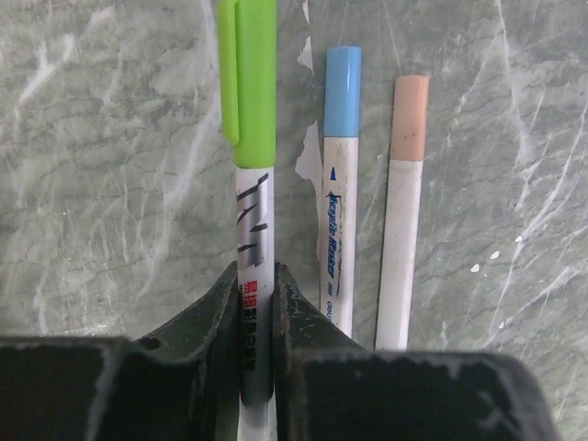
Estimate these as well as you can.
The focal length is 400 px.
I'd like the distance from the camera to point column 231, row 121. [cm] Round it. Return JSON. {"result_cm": 9}
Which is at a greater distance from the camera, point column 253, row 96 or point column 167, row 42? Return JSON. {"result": "point column 167, row 42"}
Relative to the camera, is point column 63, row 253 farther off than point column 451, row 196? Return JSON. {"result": false}
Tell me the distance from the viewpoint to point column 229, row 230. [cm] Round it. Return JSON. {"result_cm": 15}
